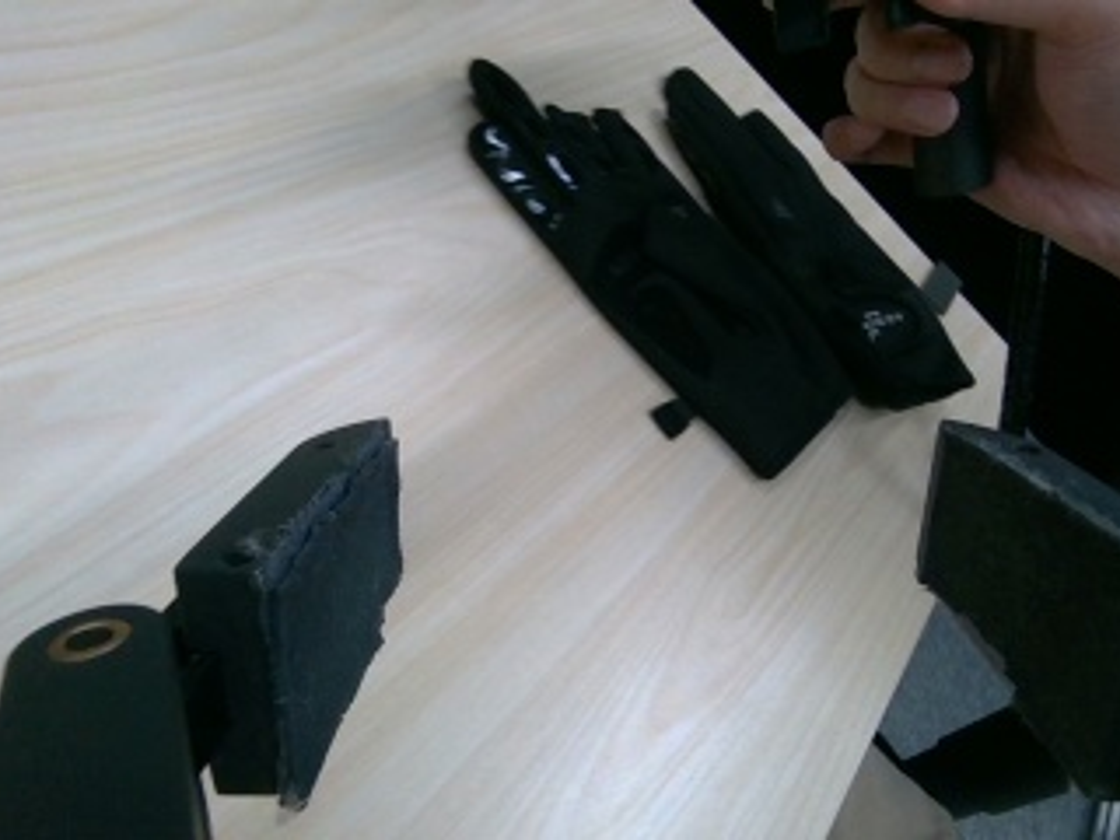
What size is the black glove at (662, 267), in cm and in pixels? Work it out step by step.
Actual size: about 21.3 cm
Endpoints: (482, 61), (809, 435)
Size in pixels = sqrt((809 - 482)^2 + (435 - 61)^2) = 497 px
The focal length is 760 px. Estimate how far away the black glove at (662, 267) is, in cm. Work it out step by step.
Depth = focal length * actual size / size in pixels = 760 * 21.3 / 497 = 32.6 cm
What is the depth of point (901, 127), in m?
0.246
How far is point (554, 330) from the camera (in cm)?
29.7
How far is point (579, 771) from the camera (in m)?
0.222
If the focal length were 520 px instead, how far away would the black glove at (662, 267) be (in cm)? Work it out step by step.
Depth = focal length * actual size / size in pixels = 520 * 21.3 / 497 = 22.3 cm
